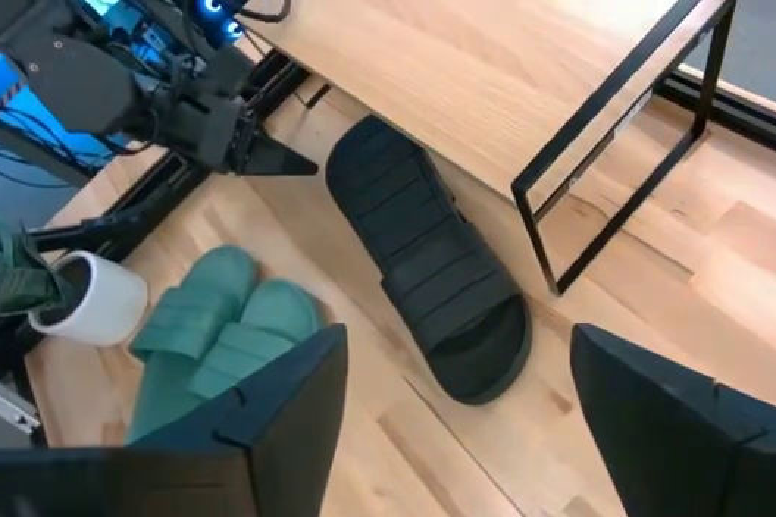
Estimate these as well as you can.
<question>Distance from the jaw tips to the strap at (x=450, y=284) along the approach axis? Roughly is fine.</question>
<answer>11 in.</answer>
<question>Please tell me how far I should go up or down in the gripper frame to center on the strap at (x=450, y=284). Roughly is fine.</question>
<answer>4 in down.</answer>
